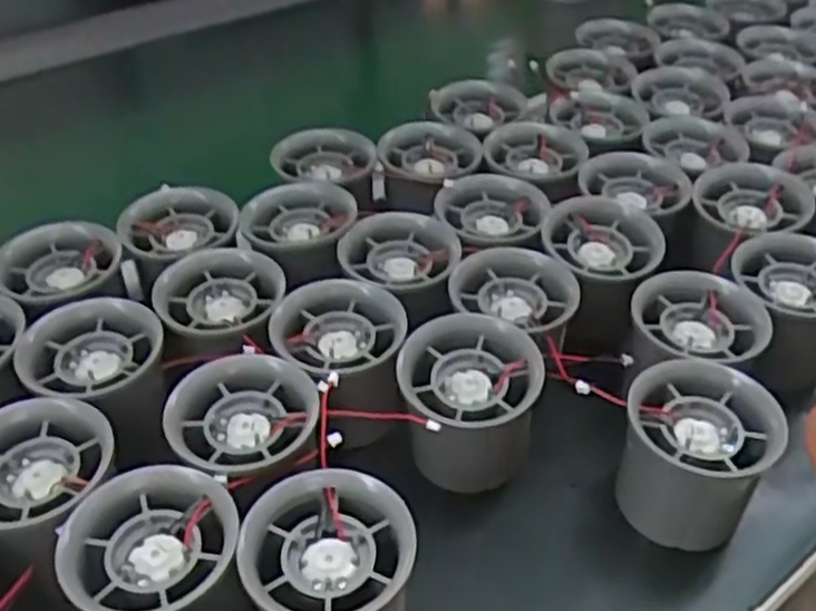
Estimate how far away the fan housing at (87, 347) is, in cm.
33.5
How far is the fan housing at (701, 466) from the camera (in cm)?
32.4
